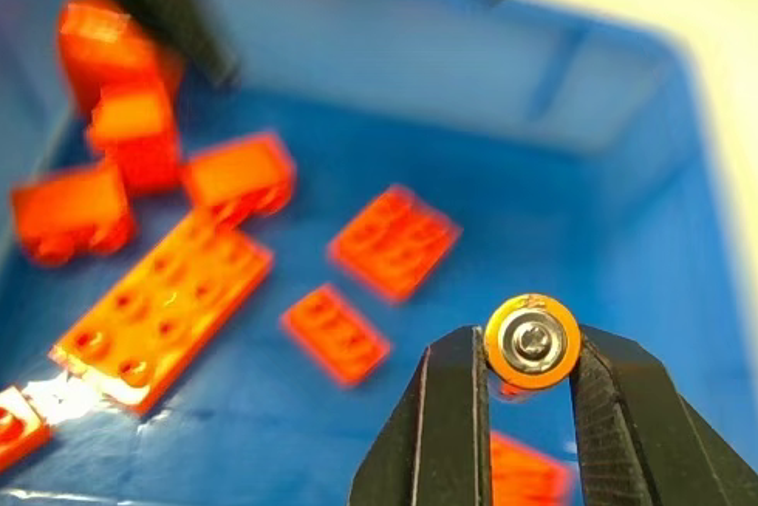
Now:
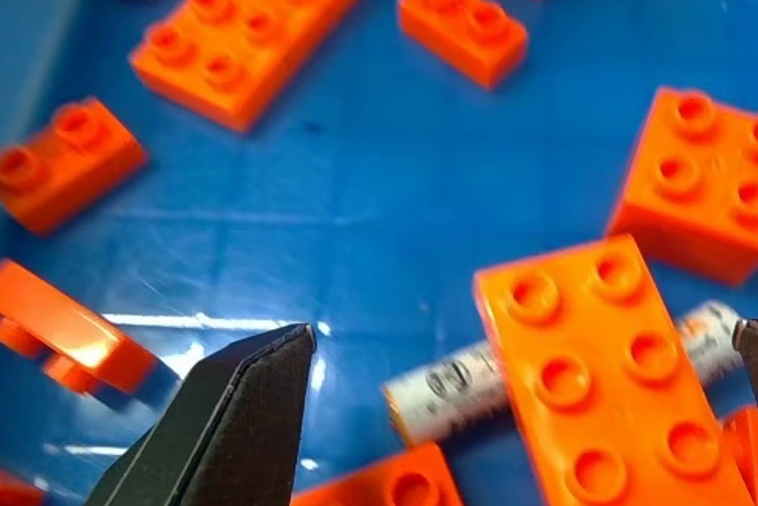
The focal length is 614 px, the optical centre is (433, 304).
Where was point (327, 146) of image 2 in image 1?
[213, 433]
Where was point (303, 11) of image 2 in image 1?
[207, 316]
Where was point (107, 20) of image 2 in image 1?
[30, 292]
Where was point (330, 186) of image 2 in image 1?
[212, 472]
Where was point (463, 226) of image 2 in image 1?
out of view
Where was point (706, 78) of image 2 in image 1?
hidden
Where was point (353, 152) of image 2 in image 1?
[235, 440]
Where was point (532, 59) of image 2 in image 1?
[388, 361]
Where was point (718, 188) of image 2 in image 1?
out of view
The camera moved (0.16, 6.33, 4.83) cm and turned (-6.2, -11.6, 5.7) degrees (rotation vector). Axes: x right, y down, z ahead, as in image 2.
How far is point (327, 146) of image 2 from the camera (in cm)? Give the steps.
In image 1: (213, 433)
Lens distortion: small
Corrected for the turn = (213, 433) rotated by (6.2, 11.6, -5.7) degrees = (358, 374)
Shift in y = 374 - 146 = 228 px
Pixels from centre = 374 - 304 = 70 px
Depth = (focal length * move down - pixels from centre * move ahead) / shift = (614 * 6.33 - 70 * 4.83) / 228 = (3886.62 - 338.1) / 228 = 3548.52 / 228 = 15.6 cm
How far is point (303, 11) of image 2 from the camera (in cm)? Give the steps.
In image 1: (207, 316)
Lens distortion: small
Corrected for the turn = (207, 316) rotated by (6.2, 11.6, -5.7) degrees = (339, 266)
Shift in y = 266 - 11 = 255 px
Pixels from centre = 266 - 304 = -38 px
Depth = (focal length * move down - pixels from centre * move ahead) / shift = (614 * 6.33 - (-38) * 4.83) / 255 = (3886.62 - (-183.54)) / 255 = 4070.16 / 255 = 16.0 cm
